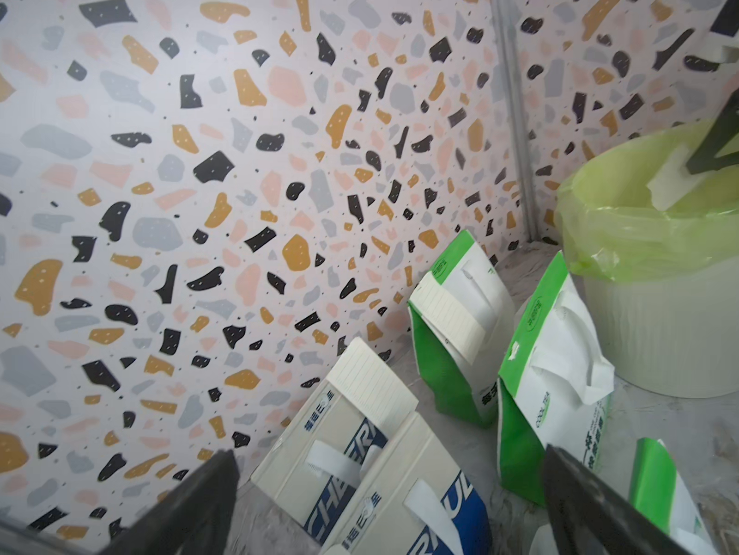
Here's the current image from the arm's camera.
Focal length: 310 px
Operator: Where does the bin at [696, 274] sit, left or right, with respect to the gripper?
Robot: right
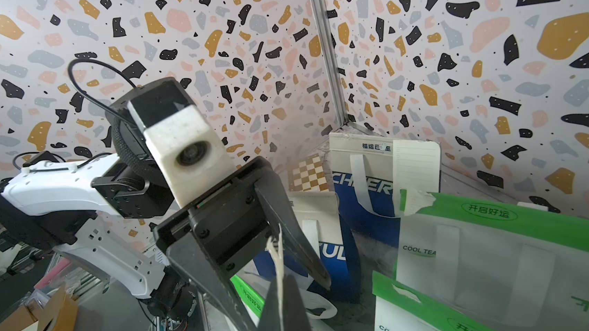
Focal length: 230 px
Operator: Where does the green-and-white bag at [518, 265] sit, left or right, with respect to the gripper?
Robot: right
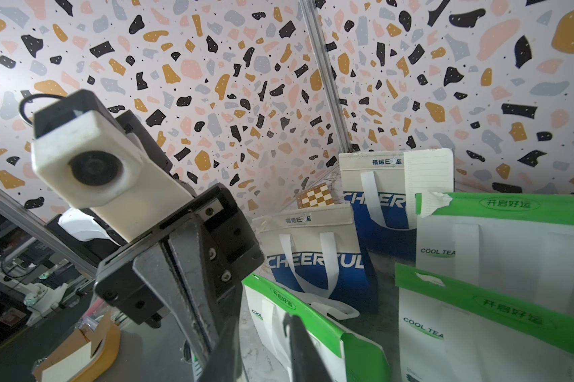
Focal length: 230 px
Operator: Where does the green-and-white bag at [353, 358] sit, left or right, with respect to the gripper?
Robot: right
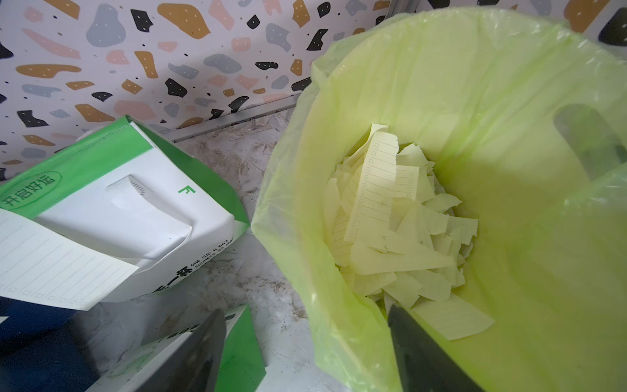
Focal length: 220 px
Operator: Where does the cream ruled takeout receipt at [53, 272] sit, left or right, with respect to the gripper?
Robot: left
